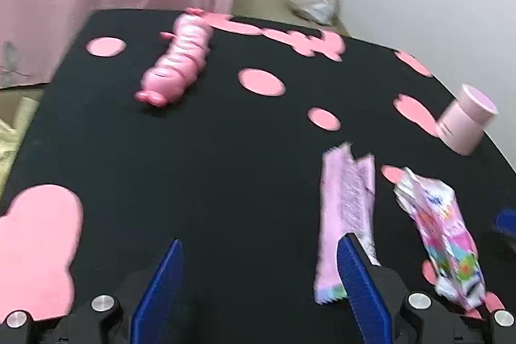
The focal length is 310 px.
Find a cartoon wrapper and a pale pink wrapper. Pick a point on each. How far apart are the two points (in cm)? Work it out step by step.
Cartoon wrapper: at (446, 236), depth ≈ 19.0 cm
Pale pink wrapper: at (345, 218), depth ≈ 17.1 cm
Offset in the image plane ≈ 8.8 cm
Depth offset = 19.0 − 17.1 = 1.9 cm
Distance = √(offset in the image plane² + depth offset²) = √(8.8² + 1.9²) = 9.0 cm
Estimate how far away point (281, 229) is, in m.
0.181
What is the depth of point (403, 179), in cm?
23.5
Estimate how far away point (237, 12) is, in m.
1.605
